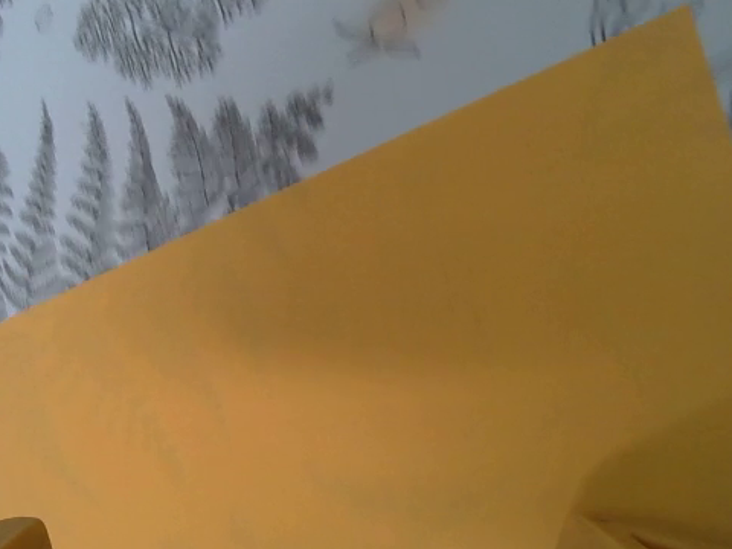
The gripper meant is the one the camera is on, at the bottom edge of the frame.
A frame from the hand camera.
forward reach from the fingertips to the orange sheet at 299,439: 27 mm
